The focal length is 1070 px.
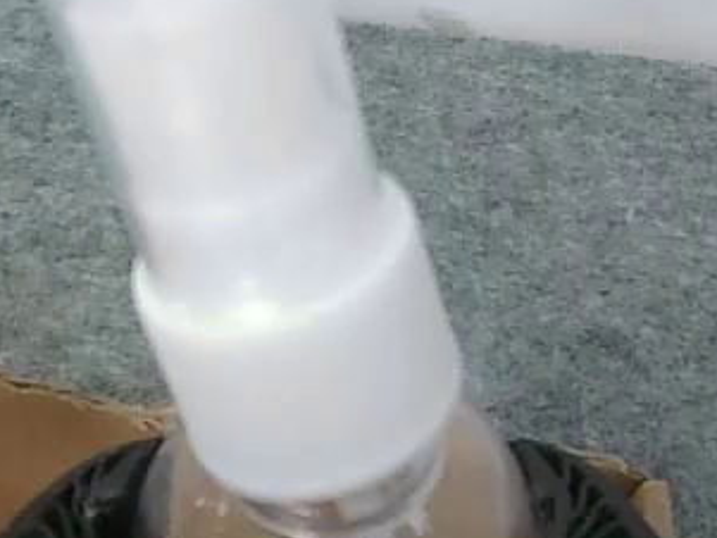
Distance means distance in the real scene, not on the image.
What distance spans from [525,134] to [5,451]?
0.761ft

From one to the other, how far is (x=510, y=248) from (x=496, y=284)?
0.060 feet

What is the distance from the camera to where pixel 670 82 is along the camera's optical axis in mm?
417

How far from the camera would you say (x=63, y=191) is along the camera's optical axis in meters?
0.385

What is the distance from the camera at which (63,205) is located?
1.249ft

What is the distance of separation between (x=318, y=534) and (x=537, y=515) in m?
0.026

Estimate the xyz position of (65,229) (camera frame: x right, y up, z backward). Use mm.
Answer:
(-101, 14, -374)

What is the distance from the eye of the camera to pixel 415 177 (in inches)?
15.27

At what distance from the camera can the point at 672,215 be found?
1.253ft

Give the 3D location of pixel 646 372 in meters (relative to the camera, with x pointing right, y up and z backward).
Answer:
(0.091, -0.033, -0.336)

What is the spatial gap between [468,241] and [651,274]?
0.063m

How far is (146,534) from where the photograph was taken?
0.112 m

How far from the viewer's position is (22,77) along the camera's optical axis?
0.421 meters

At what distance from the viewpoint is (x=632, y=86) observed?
1.366ft

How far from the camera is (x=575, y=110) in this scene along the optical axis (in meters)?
0.411

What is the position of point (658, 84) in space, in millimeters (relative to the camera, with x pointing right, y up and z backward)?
(117, 72, -417)

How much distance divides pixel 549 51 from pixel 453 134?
0.192 ft

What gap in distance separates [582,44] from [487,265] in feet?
0.440
